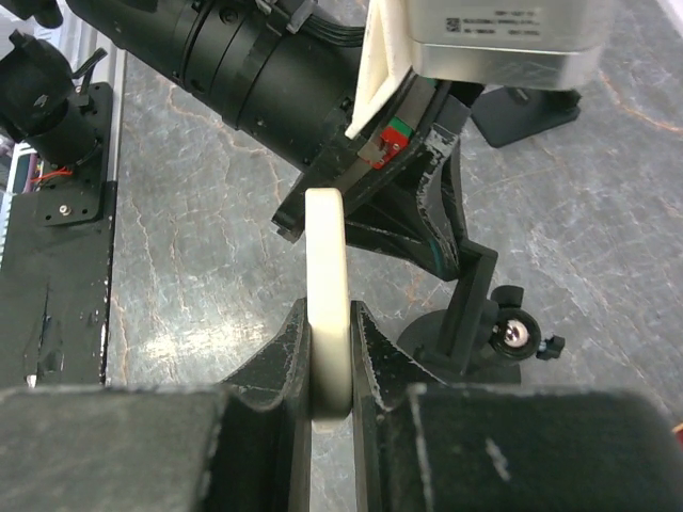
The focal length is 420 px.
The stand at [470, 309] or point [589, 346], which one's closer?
the stand at [470, 309]
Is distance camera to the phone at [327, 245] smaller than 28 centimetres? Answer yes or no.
yes
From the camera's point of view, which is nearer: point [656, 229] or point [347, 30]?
point [347, 30]
